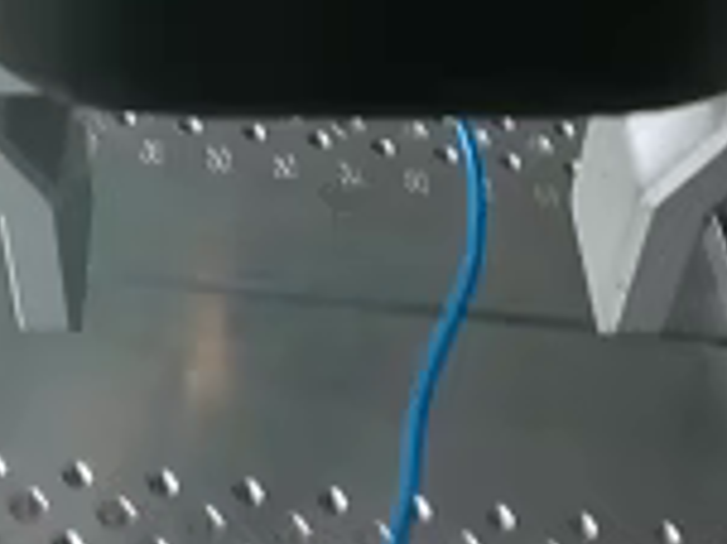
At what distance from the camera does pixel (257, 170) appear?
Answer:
About 0.430 metres
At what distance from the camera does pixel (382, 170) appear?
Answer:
About 0.441 metres
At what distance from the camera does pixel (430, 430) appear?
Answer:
About 0.367 metres
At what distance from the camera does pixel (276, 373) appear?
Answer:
About 0.371 metres
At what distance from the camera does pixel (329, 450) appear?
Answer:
About 0.356 metres
